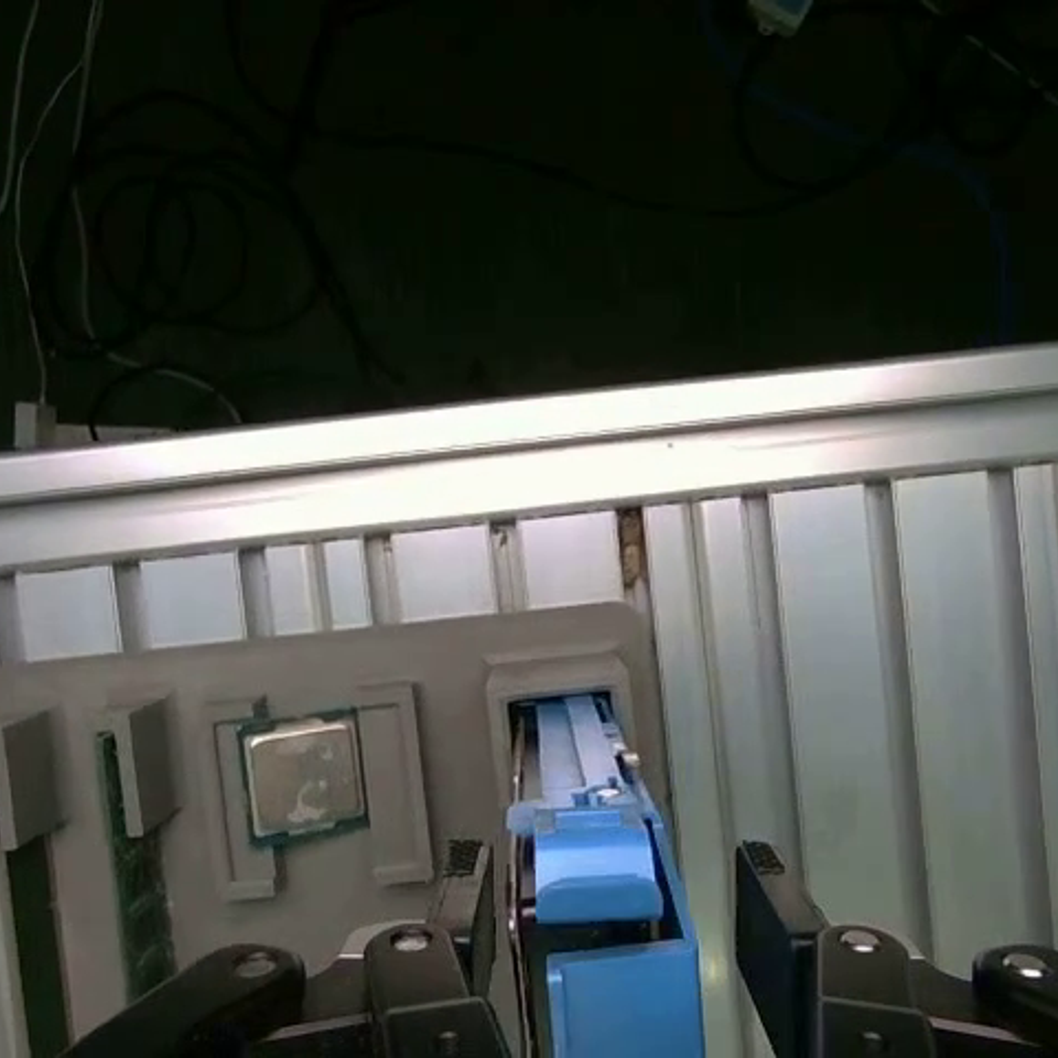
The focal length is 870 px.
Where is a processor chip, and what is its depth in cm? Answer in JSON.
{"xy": [298, 761], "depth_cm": 25.7}
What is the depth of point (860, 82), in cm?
110.4
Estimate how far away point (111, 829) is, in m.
0.239
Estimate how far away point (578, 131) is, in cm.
109.4
